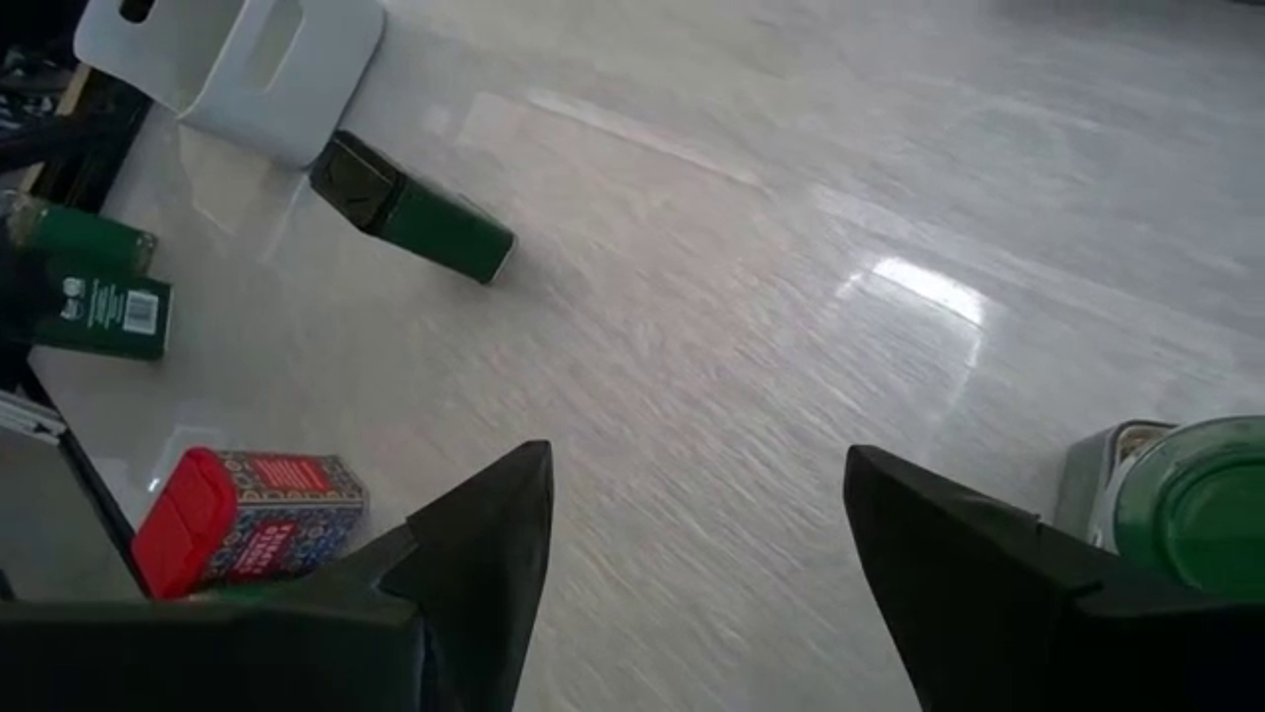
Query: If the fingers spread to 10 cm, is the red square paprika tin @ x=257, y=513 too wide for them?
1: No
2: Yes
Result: 1
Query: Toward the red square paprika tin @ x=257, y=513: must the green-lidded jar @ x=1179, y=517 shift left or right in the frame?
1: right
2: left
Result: 2
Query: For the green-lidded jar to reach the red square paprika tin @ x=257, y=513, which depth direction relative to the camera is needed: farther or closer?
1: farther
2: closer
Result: 1
